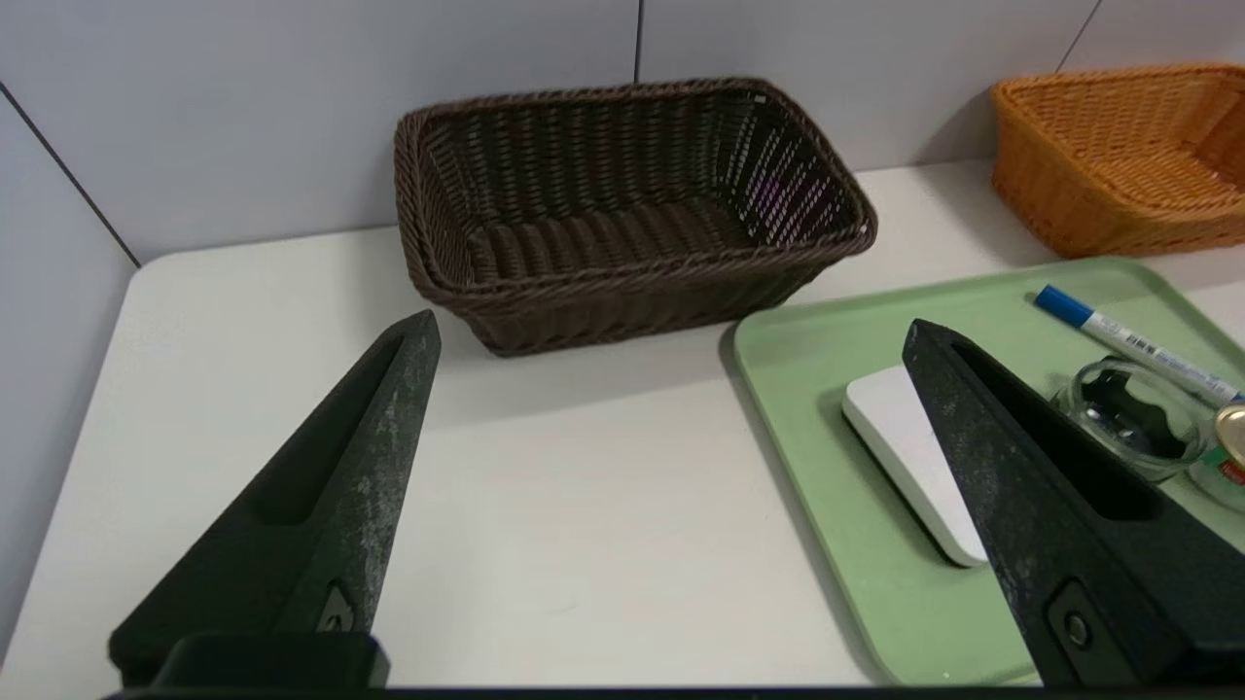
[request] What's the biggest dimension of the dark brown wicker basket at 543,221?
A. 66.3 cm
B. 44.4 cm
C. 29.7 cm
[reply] C
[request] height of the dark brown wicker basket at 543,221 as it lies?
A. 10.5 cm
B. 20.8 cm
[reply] A
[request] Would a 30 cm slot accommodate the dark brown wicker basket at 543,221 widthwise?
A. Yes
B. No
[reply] A
